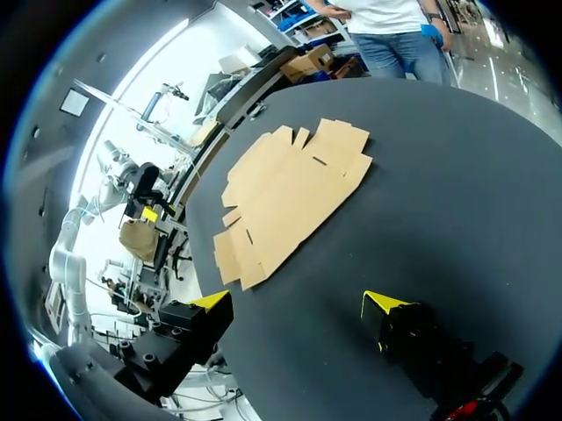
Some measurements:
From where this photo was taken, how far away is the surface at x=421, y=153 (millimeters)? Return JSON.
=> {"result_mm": 204}
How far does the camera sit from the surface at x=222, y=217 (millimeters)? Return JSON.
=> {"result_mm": 458}
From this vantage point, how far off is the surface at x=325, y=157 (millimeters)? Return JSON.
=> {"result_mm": 314}
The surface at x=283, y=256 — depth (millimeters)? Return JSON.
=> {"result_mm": 279}
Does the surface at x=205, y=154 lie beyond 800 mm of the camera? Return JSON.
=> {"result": true}
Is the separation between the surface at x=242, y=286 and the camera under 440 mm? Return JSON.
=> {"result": true}
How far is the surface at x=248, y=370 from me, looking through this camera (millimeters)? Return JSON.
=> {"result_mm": 228}
